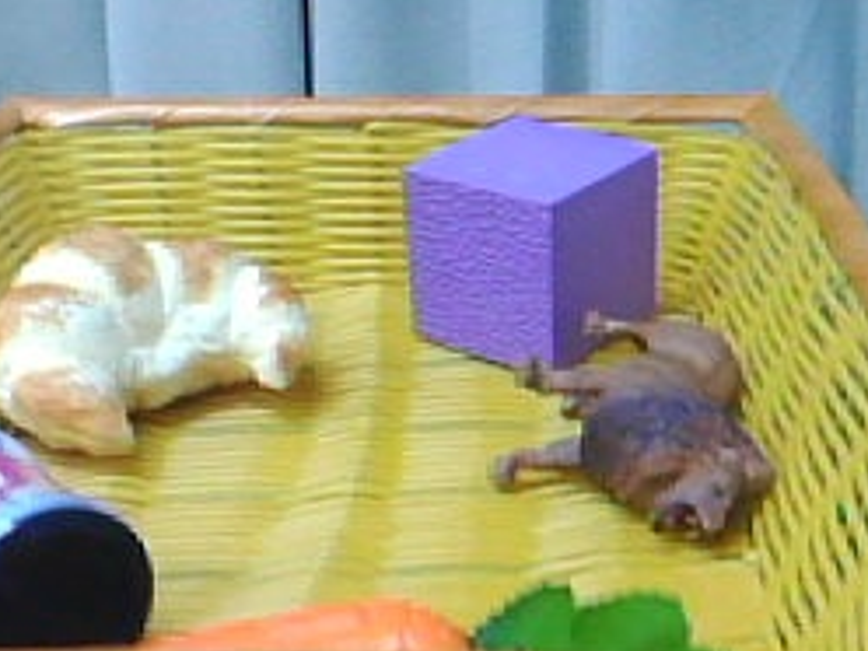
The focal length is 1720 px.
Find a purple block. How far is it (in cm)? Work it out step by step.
Pixel: (537, 211)
Edges: (411, 239), (656, 239)
Size in pixels = 656 - 411 = 245 px
True size ≈ 7.9 cm
Depth = focal length * true size / size in pixels = 1720 * 7.9 / 245 = 55.5 cm
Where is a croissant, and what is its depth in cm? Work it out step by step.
Pixel: (117, 323)
Edges: (97, 226), (166, 402)
Size in pixels = sqrt((166 - 97)^2 + (402 - 226)^2) = 189 px
True size ≈ 5.8 cm
Depth = focal length * true size / size in pixels = 1720 * 5.8 / 189 = 52.8 cm
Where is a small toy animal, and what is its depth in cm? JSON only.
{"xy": [659, 439], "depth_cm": 44.7}
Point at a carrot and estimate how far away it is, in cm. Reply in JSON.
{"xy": [386, 624], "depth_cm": 32.4}
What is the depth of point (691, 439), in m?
0.45
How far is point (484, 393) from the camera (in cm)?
54.0
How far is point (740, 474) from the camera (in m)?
0.44
